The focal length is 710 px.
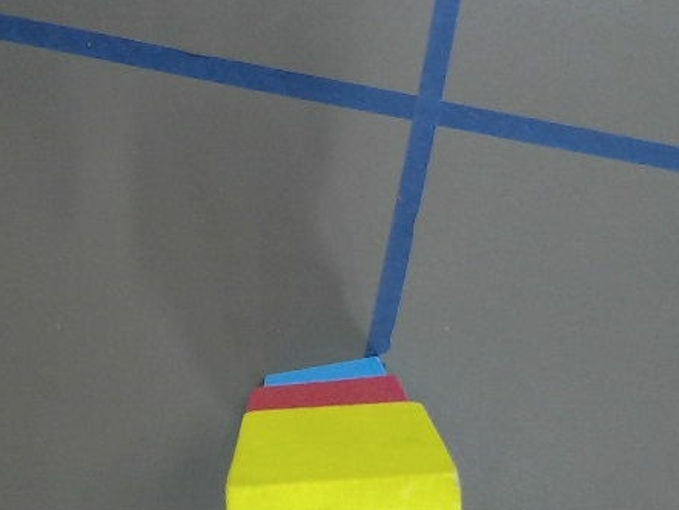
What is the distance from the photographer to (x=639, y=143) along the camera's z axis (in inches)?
11.58

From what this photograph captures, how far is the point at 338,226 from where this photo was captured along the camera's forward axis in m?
0.291

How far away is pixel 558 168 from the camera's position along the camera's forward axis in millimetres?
294

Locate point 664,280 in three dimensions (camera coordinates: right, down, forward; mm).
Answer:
(135, 10, 302)

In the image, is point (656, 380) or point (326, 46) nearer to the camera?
point (326, 46)

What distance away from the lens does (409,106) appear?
0.940 ft

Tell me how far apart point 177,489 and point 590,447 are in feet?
0.575

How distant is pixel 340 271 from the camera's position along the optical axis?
29.4 centimetres

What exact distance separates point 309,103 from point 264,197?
42mm

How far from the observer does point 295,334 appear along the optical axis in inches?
11.64

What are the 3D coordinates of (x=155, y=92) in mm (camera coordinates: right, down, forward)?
(-73, -65, 280)

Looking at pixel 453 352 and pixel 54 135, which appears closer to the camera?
pixel 54 135

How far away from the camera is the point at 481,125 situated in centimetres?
29.0

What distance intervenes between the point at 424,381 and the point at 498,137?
0.346ft

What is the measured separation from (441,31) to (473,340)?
127mm

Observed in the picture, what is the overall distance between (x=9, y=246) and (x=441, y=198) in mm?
176

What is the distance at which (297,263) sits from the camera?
0.292 metres

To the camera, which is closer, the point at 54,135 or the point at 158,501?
the point at 54,135

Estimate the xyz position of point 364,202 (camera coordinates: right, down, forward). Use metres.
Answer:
(0.010, -0.022, 0.291)

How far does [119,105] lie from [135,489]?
0.159m

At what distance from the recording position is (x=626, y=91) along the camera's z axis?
291 millimetres
